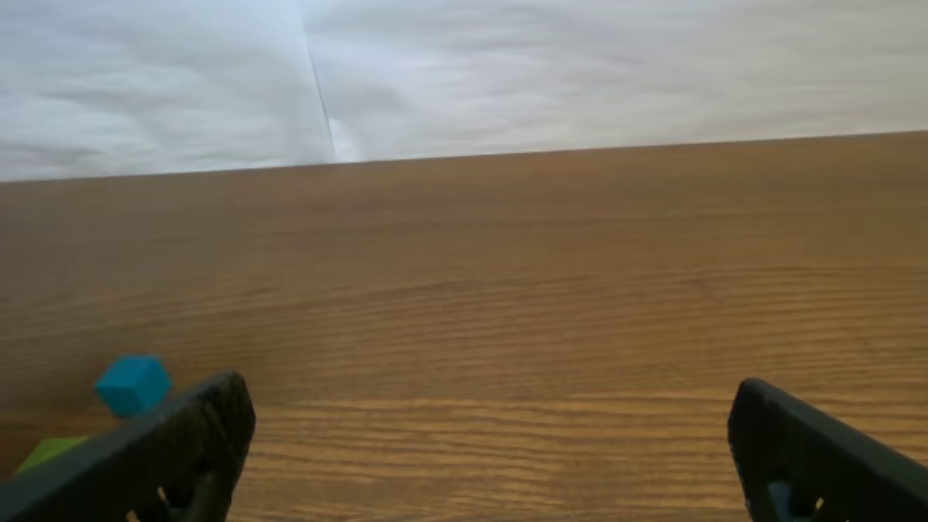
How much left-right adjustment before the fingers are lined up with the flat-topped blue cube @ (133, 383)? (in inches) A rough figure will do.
left by 9 in
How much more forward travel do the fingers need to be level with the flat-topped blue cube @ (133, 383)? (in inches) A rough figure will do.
5 in
